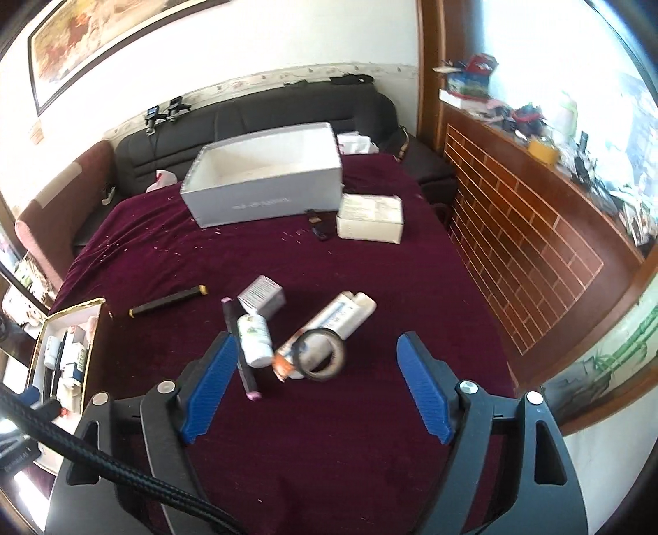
<question>Tell me the distance between the camera and pixel 478,300. No need to be exact.</question>
<answer>The camera sees pixel 478,300 at a depth of 30 cm.</answer>
<question>Tell me the distance between the camera and pixel 498,227. No need to be exact.</question>
<answer>The camera sees pixel 498,227 at a depth of 76 cm.</answer>
<question>Tell me the distance between the camera and pixel 224,150. No need to be exact.</question>
<answer>The camera sees pixel 224,150 at a depth of 50 cm.</answer>
<question>Tell me the distance between the camera and pixel 176,154. No need to be exact.</question>
<answer>The camera sees pixel 176,154 at a depth of 123 cm.</answer>
<question>Tell me the distance between the camera and pixel 215,189. No need to be exact.</question>
<answer>The camera sees pixel 215,189 at a depth of 40 cm.</answer>
<question>Tell me the distance between the camera and pixel 473,345. No need to be exact.</question>
<answer>The camera sees pixel 473,345 at a depth of 26 cm.</answer>
